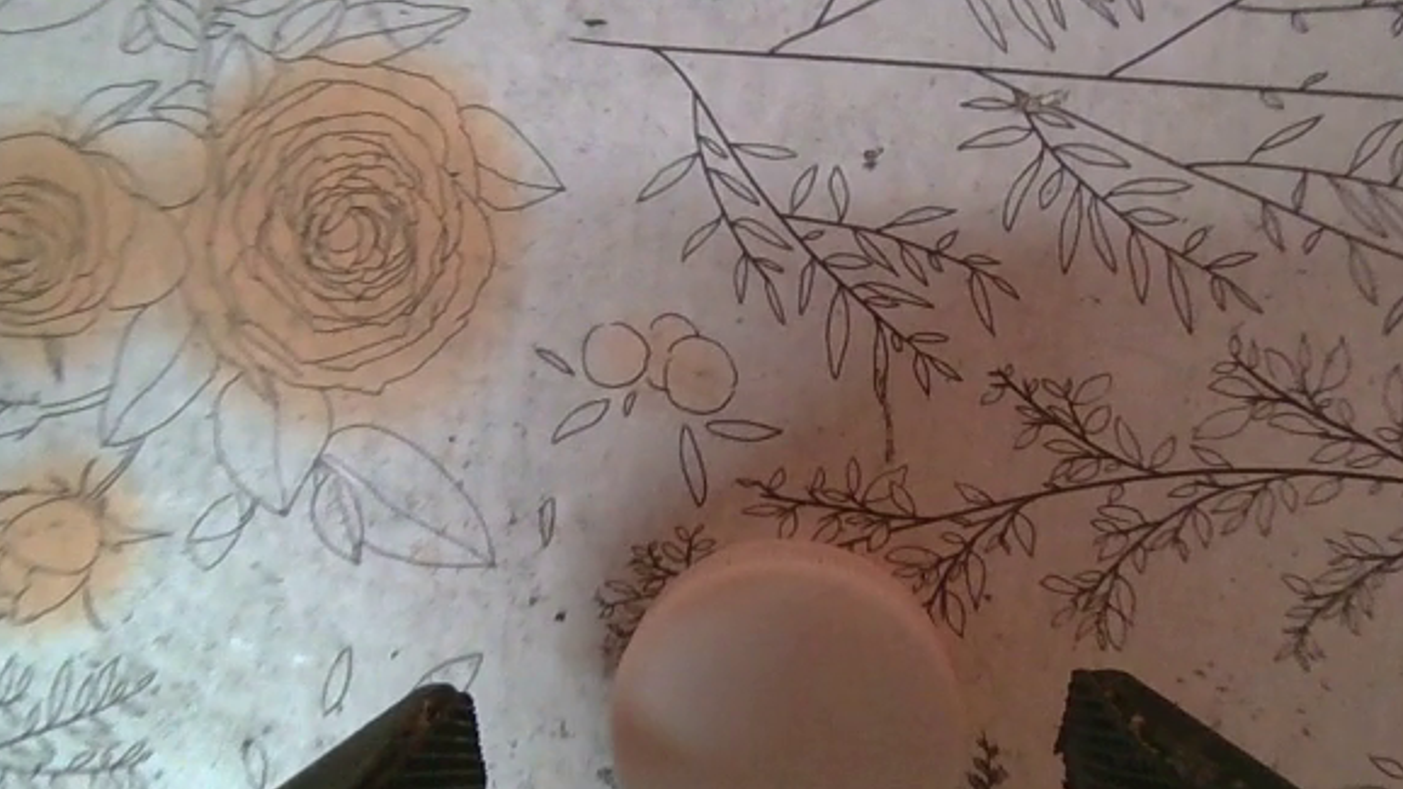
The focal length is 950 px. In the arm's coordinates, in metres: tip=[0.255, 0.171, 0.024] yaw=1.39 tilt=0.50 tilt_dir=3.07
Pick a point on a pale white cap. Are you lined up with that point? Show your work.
Pale white cap: pixel (787, 722)
Going straight down, the gripper lands at: (773, 725)
Gap right in the picture ≈ 0.001 m
Gap up in the picture ≈ 0.001 m
Picture right, in the arm's axes = (cos(yaw), sin(yaw)) = (cos(1.39), sin(1.39)) = (0.180, 0.984)
Picture up, in the arm's axes = (-sin(yaw), cos(yaw)) = (-0.984, 0.180)
Move = gap right * picture right + gap up * picture up = 0.001 * (0.180, 0.984) + 0.001 * (-0.984, 0.180) = (-0.001, 0.001) m
Goal = tip + move = (0.255, 0.171) + (-0.001, 0.001) = (0.254, 0.172) m
Length of the move = sqrt((-0.001)^2 + 0.001^2) = 0.001 m
Lined up (within 0.02 m)? 0.001 < 0.02, so yes
